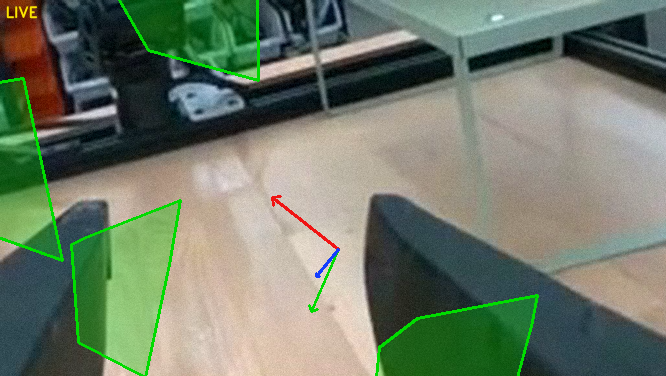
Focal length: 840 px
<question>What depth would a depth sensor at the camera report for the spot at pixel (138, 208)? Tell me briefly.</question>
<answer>Roughly 626 mm.</answer>
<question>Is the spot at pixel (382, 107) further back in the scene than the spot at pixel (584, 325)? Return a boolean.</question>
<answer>True</answer>
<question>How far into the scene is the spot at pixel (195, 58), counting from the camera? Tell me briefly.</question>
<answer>Close to 806 mm.</answer>
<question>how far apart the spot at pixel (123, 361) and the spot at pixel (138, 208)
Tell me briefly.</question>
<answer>Around 197 mm, point to point.</answer>
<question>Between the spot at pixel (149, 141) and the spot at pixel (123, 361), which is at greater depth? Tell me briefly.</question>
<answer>The spot at pixel (149, 141) is more distant.</answer>
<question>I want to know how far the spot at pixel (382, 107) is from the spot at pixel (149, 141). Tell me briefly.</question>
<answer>Looks like 202 mm.</answer>
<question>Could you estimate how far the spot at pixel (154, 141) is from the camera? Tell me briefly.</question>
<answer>The spot at pixel (154, 141) sits about 716 mm away.</answer>
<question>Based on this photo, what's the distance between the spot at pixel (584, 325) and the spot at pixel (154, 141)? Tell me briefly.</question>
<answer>It comes to 664 mm.</answer>
